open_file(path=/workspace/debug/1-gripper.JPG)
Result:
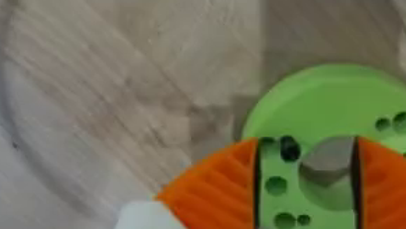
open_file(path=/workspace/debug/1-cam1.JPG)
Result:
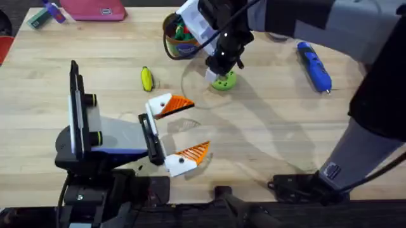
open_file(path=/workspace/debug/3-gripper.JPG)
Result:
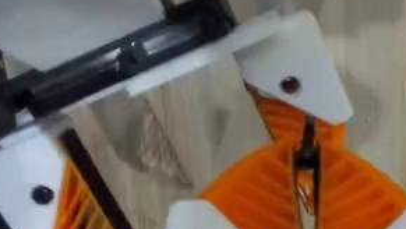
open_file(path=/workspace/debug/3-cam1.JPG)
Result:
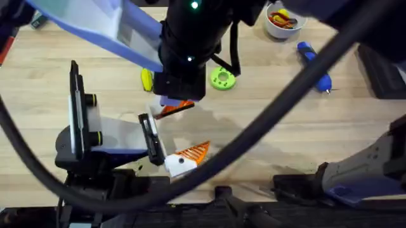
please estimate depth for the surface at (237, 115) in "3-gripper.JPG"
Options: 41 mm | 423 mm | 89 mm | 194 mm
423 mm

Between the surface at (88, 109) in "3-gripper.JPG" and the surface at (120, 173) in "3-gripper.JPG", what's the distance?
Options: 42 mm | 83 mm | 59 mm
59 mm

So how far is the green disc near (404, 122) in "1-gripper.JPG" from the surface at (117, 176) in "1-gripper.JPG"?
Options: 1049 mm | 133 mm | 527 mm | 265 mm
133 mm

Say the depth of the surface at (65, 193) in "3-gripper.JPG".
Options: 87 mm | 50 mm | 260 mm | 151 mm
260 mm

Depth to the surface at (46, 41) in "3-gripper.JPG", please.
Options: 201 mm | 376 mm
201 mm

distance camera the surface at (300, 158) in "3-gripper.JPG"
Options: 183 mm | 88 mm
183 mm

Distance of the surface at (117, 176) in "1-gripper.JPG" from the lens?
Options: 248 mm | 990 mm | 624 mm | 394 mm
248 mm

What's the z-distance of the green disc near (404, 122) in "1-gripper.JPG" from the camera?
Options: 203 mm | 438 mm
203 mm

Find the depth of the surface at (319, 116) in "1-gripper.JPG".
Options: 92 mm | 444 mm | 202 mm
202 mm

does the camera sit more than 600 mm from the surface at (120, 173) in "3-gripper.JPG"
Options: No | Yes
No

